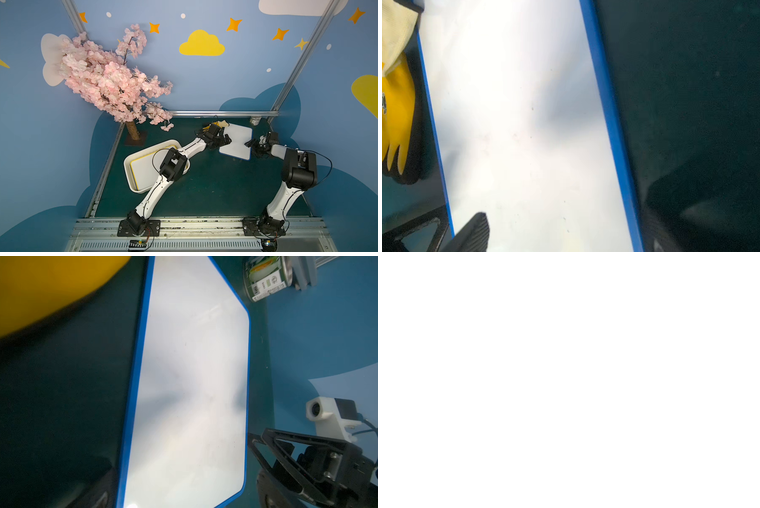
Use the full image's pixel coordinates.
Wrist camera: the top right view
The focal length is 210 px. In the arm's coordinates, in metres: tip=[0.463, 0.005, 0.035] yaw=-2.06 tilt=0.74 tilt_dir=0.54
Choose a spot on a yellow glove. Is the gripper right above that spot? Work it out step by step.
Yellow glove: pixel (392, 112)
Where the gripper would land: (588, 203)
Offset right in the image: about -0.250 m
Offset up in the image: about 0.029 m
Image right, in the arm's axes = (cos(yaw), sin(yaw)) = (cos(-2.06), sin(-2.06)) = (-0.470, -0.883)
Image up, in the arm's axes = (-sin(yaw), cos(yaw)) = (0.883, -0.470)
Move = offset right * image right + offset up * image up = -0.250 * (-0.470, -0.883) + 0.029 * (0.883, -0.470) = (0.143, 0.207) m
Target = tip + move = (0.463, 0.005) + (0.143, 0.207) = (0.606, 0.212) m
Length of the move = sqrt(0.143^2 + 0.207^2) = 0.252 m
Lined up (within 0.02 m)? 0.252 >= 0.02, so no
